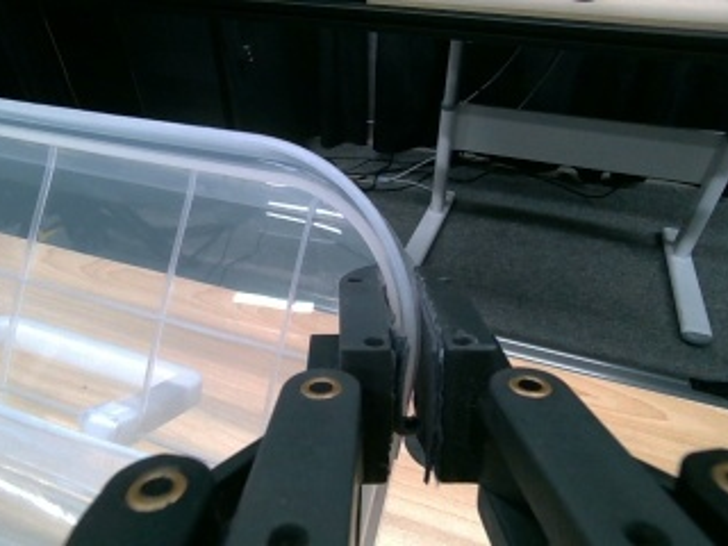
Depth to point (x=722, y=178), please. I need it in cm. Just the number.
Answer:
133
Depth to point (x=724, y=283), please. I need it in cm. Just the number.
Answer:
143
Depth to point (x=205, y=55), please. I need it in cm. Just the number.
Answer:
133
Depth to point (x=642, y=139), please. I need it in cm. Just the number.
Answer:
137
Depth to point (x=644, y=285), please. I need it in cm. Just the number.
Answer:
143
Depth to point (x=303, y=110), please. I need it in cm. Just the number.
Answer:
196
